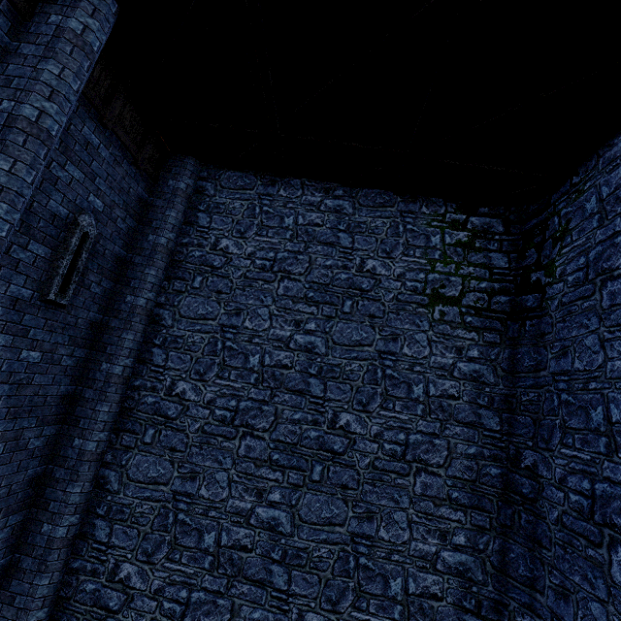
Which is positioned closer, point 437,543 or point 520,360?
point 437,543

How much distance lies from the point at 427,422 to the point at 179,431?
16.7ft

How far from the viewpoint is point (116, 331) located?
6.64 metres

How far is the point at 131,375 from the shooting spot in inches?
264

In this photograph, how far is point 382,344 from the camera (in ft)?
22.1

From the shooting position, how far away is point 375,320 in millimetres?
6863

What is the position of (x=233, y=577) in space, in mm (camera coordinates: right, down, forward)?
(-1420, 4920, 5715)

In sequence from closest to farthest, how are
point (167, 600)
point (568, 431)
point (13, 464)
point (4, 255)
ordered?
point (4, 255) < point (568, 431) < point (13, 464) < point (167, 600)

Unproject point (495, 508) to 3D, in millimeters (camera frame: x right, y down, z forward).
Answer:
(3432, 3685, 5766)

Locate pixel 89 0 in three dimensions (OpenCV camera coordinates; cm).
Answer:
(-312, -438, 439)

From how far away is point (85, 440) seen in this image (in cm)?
611

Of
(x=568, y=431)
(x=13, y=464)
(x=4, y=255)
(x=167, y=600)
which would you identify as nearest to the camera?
(x=4, y=255)

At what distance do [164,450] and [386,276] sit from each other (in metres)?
6.01

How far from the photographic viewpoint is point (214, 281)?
7.23 m

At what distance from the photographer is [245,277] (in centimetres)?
723

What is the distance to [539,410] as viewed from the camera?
18.5ft

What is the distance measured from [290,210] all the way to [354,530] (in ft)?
22.9

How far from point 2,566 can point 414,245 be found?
10.1 meters

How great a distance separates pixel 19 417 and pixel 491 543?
28.1 feet

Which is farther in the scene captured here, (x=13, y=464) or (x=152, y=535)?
(x=152, y=535)

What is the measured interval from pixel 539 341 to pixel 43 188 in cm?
912

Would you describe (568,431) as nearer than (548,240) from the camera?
Yes

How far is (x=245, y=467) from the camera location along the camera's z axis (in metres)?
6.19
